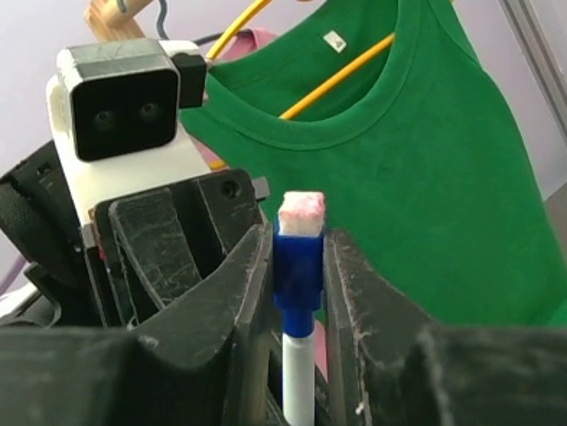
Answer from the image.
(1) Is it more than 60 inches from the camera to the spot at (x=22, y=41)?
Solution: No
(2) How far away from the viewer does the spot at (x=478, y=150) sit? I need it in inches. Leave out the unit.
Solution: 20.3
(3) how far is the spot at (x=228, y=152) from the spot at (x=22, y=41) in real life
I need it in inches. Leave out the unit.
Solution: 15.9
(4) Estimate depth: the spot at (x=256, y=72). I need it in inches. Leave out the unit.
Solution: 17.6
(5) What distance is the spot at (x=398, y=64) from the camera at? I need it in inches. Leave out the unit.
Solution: 18.7
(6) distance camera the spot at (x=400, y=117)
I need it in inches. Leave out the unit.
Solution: 19.0
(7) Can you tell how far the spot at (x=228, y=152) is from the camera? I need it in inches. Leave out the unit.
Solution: 17.0
